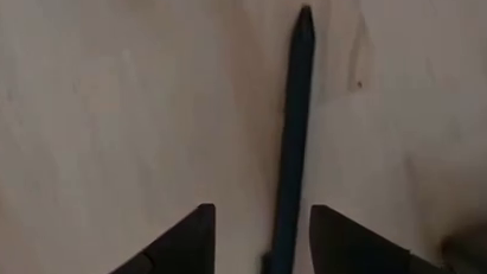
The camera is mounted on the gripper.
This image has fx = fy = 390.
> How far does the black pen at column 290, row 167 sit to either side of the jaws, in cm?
right 1.3 cm
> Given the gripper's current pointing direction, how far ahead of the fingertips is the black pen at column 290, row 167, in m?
0.053 m
